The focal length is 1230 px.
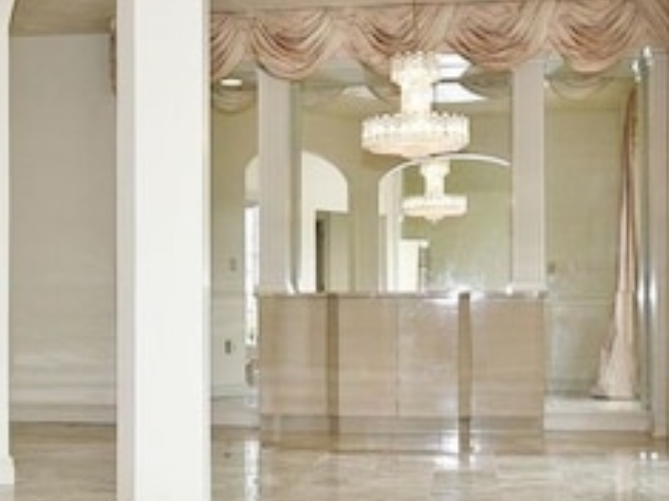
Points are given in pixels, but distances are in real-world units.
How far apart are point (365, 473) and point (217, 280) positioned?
17.7ft

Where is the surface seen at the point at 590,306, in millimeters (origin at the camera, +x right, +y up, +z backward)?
(2434, -537, -11825)

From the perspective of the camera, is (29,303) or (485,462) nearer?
(485,462)

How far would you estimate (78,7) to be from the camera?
9.16 metres

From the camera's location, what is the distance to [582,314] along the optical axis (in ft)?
38.6

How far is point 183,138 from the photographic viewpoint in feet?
15.2

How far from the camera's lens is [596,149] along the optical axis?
12.0 m

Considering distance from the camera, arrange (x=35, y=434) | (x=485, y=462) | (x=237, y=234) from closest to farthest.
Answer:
(x=485, y=462) → (x=35, y=434) → (x=237, y=234)

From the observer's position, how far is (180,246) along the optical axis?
15.1 feet

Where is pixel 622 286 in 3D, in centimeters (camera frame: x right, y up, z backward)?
(256, -33, -1110)

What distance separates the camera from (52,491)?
236 inches

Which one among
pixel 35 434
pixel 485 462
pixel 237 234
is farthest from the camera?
pixel 237 234

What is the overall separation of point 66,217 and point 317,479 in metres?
4.21

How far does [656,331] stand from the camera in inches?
365

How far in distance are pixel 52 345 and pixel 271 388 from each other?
191cm

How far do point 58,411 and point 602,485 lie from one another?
16.4 feet

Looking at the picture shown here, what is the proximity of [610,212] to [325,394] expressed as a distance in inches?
153

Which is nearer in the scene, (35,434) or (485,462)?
(485,462)

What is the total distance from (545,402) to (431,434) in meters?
1.01

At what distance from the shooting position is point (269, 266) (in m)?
9.69

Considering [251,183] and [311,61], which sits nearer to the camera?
[311,61]

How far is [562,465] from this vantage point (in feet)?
23.4

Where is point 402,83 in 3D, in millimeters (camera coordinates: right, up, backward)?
(465, 1140, -8560)
